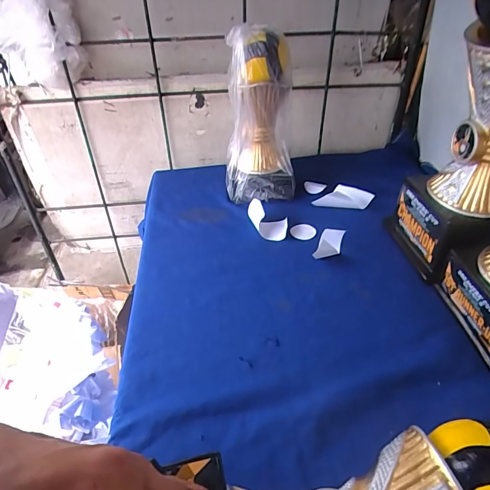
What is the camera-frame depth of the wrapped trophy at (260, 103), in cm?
80.5
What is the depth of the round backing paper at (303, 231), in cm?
78.1
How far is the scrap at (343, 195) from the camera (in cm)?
83.0
